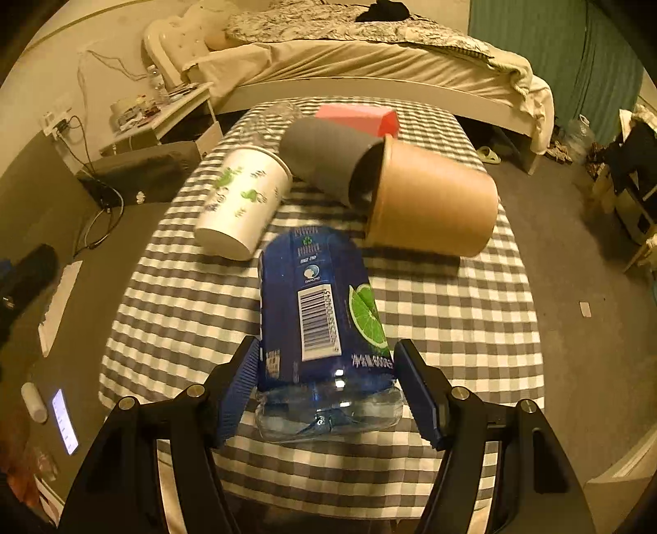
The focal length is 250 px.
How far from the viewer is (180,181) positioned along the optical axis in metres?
0.564

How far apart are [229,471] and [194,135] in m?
1.437

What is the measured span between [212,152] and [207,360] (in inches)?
12.02

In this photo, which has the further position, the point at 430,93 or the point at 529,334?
the point at 430,93

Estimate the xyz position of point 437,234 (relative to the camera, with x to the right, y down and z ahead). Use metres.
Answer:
(0.075, -0.028, 0.161)

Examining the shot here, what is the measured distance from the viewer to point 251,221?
0.608ft

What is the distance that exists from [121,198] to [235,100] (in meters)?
0.797

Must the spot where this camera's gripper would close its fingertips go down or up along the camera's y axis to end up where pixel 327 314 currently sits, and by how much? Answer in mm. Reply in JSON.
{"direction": "up", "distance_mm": 20}

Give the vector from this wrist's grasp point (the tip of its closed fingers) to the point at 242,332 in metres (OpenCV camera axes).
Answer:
(-0.066, 0.006, 0.050)

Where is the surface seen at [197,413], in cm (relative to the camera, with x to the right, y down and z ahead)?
(-4.1, 4.3, 6.3)

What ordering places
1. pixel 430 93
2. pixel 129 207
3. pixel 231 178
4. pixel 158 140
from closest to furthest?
1. pixel 231 178
2. pixel 129 207
3. pixel 158 140
4. pixel 430 93

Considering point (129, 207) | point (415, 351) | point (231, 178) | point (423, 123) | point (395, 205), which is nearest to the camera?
point (415, 351)

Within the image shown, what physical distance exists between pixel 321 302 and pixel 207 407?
0.211 feet

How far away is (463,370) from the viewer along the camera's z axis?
0.154 meters

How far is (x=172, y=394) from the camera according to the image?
0.153m

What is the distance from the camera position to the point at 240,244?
0.181m

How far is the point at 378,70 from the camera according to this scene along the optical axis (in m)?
0.856

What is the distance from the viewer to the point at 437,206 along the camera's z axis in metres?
0.149

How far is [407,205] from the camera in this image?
150 mm

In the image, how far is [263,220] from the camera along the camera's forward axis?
0.199m

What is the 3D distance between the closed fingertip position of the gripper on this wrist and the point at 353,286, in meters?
0.034

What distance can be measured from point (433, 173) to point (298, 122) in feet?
0.494

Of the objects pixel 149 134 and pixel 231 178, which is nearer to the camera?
pixel 231 178

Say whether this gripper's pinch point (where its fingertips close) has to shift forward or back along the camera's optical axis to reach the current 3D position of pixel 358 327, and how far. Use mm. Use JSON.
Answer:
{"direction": "back", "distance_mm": 24}

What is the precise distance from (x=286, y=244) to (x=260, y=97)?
127.3 centimetres

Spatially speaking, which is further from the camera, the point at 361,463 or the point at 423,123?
the point at 423,123

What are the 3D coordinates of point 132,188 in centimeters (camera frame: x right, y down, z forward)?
(-61.7, -27.5, 58.6)
